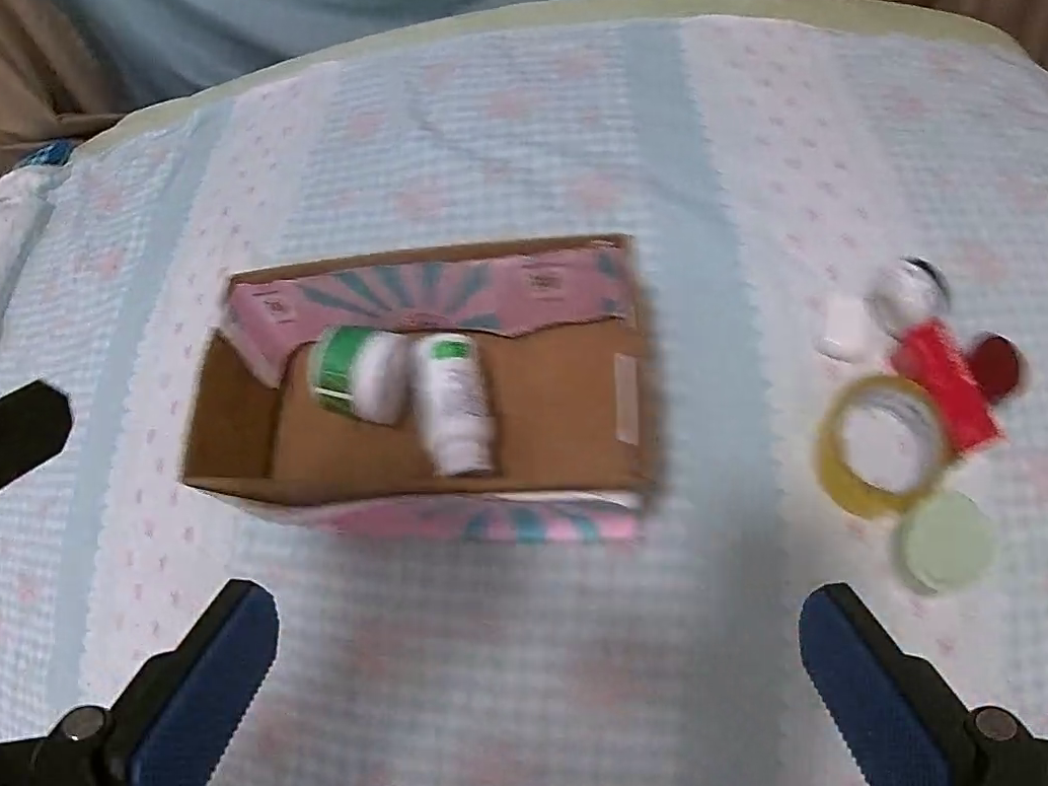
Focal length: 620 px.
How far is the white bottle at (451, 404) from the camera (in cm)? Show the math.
Actual size ≈ 5.0 cm
Opposite edges: (416, 411), (486, 399)
Size in pixels = √((486 - 416)² + (411 - 399)²) = 71 px
Distance = focal length · actual size / size in pixels = 620 · 5.0 / 71 = 43.7 cm
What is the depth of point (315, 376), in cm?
43.6
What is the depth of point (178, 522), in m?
0.481
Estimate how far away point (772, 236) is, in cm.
48.2
